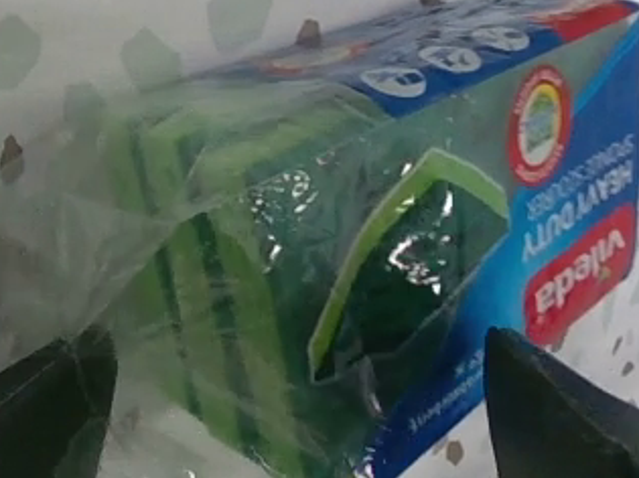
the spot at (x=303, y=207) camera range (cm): 11.9
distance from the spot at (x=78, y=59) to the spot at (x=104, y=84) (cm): 0.7
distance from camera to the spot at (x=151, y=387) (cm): 13.5
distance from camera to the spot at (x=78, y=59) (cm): 15.3
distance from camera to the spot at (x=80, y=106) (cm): 15.6
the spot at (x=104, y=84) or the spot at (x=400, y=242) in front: spot at (x=400, y=242)
